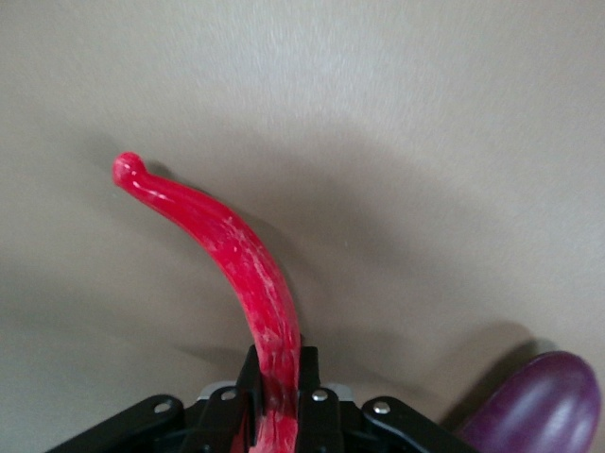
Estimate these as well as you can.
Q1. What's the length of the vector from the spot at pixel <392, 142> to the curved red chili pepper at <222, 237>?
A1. Roughly 7.0 centimeters.

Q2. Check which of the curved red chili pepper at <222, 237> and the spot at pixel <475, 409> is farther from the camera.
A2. The farther one is the spot at pixel <475, 409>.

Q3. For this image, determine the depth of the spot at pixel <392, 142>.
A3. Maybe 13.4 centimeters.

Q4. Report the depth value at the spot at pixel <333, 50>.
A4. Estimated at 12.5 centimeters.

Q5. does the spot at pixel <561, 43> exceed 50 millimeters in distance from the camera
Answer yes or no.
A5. yes

